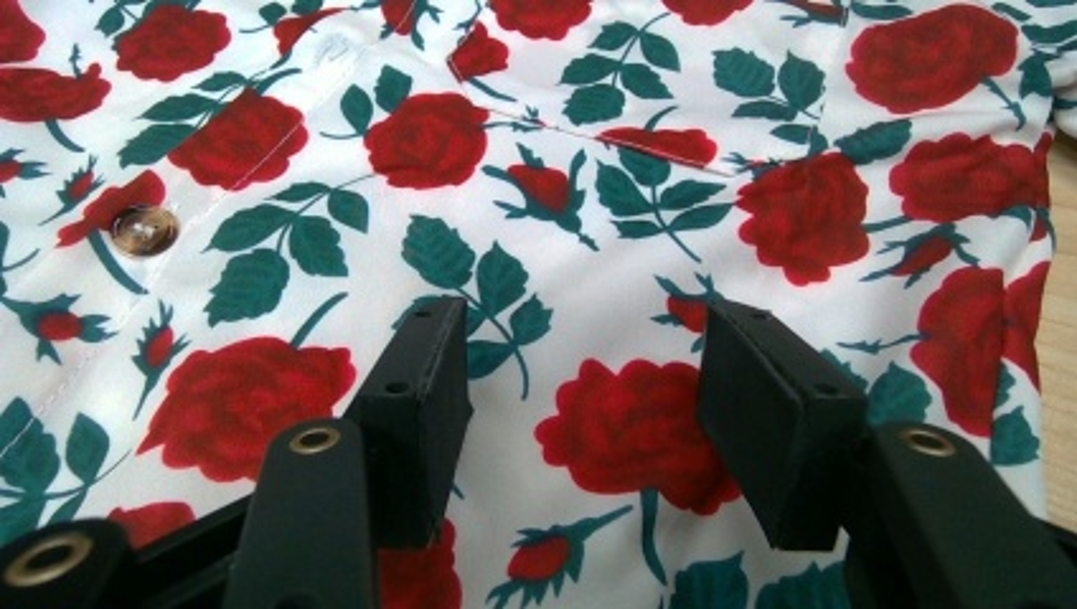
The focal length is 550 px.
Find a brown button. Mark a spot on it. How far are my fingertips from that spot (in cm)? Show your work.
Where the fingertips would meet: pixel (581, 336), depth: about 11.2 cm
Brown button: pixel (143, 229), depth: about 15.2 cm
Ahead = object depth - fingertip depth = 15.2 - 11.2 = 4.0 cm
Right of the fingertips: about -11.8 cm
Down from the fingertips: about -2.7 cm
Straight-line distance = sqrt(ahead^2 + right^2 + down^2) = sqrt(4.0^2 + (-11.8)^2 + (-2.7)^2) = 12.7 cm
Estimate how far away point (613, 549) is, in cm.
11.1
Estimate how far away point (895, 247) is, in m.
0.139
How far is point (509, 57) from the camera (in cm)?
18.2
